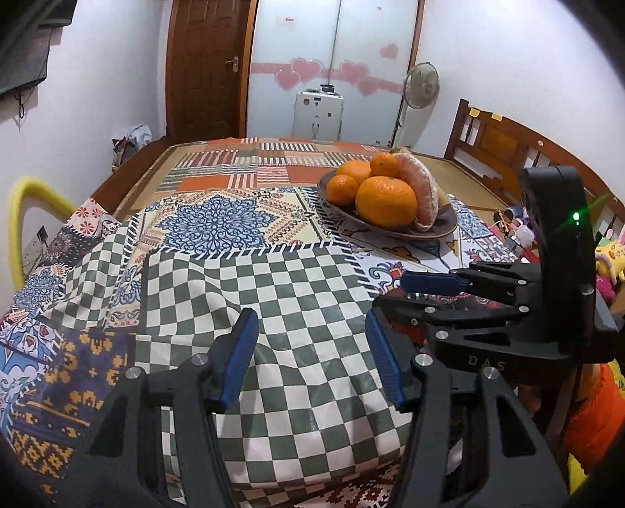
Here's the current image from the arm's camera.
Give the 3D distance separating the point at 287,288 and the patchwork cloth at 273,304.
1.9 centimetres

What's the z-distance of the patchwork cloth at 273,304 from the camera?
18.0 centimetres

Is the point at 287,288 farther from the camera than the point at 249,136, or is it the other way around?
the point at 249,136

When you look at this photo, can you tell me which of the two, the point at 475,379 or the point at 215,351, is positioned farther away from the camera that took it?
the point at 215,351

